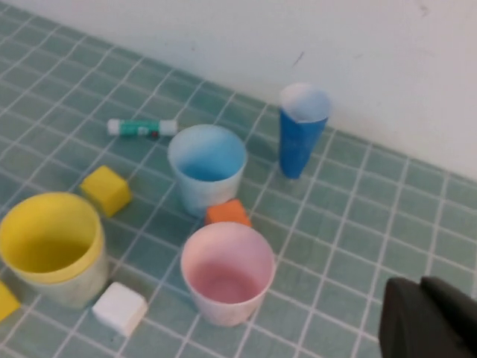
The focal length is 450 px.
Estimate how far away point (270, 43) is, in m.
0.530
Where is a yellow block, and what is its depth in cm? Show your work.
Location: (105, 188)
Edges: (91, 174), (124, 205)
Span in pixels = √((124 - 91)² + (205 - 174)²) = 45 px
True span ≈ 4.6 cm
Depth = focal length × true span / span in pixels = 450 × 4.6 / 45 = 46.0 cm
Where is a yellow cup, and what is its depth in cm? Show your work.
Location: (52, 236)
Edges: (52, 192), (52, 283)
Span in pixels = 283 - 192 = 91 px
True span ≈ 7.2 cm
Depth = focal length × true span / span in pixels = 450 × 7.2 / 91 = 35.6 cm
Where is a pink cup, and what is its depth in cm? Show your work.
Location: (227, 260)
Edges: (208, 225), (251, 312)
Span in pixels = √((251 - 208)² + (312 - 225)²) = 97 px
True span ≈ 8.3 cm
Depth = focal length × true span / span in pixels = 450 × 8.3 / 97 = 38.5 cm
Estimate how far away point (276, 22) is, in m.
0.506
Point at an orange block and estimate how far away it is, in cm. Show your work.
Location: (231, 210)
Edges: (207, 211), (245, 213)
Span in pixels = √((245 - 207)² + (213 - 211)²) = 38 px
True span ≈ 3.8 cm
Depth = focal length × true span / span in pixels = 450 × 3.8 / 38 = 45.0 cm
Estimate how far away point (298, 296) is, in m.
0.438
